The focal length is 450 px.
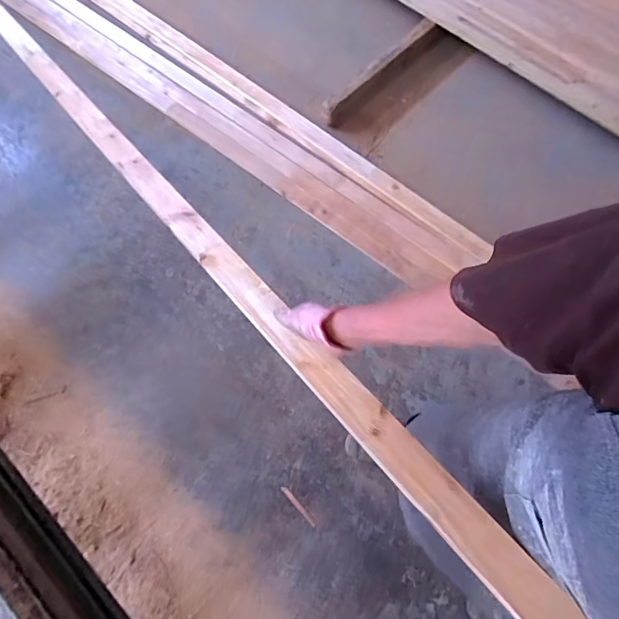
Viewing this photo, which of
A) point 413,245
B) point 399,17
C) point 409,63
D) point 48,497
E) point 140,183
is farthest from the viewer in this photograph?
point 399,17

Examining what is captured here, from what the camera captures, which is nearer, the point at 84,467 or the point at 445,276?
the point at 84,467

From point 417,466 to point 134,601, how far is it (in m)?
0.992

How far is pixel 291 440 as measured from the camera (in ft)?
4.289

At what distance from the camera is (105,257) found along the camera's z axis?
1538 mm

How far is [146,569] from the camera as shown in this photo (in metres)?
1.207

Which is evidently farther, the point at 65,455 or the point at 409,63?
the point at 409,63

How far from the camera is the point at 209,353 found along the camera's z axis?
1389mm

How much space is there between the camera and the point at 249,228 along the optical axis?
160.1 centimetres

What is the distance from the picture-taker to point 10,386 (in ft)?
4.544

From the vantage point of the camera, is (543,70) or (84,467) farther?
(543,70)

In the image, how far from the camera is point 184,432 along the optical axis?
132.2cm

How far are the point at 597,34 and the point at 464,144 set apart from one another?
0.536 m

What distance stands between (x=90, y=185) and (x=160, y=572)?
4.313ft

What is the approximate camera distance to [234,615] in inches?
46.20

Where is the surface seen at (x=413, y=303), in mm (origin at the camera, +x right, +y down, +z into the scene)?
(126, -8, 544)

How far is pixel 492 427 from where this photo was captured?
0.627 metres

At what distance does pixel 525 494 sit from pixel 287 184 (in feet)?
4.309

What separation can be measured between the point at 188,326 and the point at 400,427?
0.951 meters

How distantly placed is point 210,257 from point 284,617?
97.7 centimetres

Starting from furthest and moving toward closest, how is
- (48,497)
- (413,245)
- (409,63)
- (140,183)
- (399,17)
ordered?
(399,17), (409,63), (413,245), (48,497), (140,183)

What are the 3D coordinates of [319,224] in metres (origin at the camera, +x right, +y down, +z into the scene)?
(0.034, -0.297, 1.557)

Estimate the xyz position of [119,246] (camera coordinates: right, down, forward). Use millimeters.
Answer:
(-655, -218, 1547)
